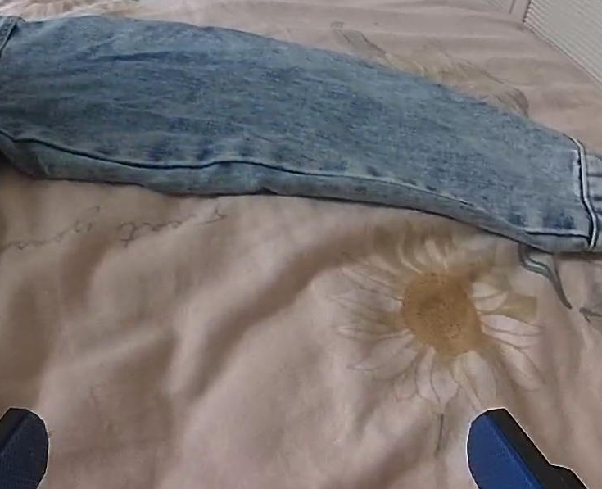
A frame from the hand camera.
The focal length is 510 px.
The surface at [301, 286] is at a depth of 8.0 in.
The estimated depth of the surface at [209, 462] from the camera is 6.0 in.
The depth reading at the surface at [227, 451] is 6.1 in.
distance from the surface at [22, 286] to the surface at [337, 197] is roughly 5.8 in
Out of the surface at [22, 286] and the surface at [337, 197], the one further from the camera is the surface at [337, 197].
